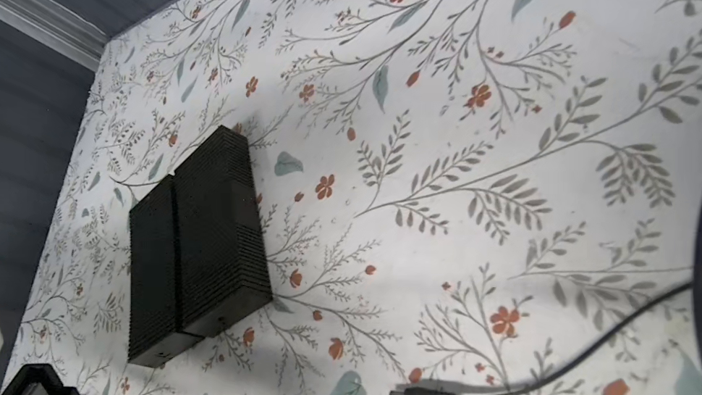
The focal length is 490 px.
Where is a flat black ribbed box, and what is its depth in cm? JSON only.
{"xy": [204, 244], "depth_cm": 36.2}
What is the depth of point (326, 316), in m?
0.296
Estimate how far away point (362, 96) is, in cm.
32.7
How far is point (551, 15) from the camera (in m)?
0.247
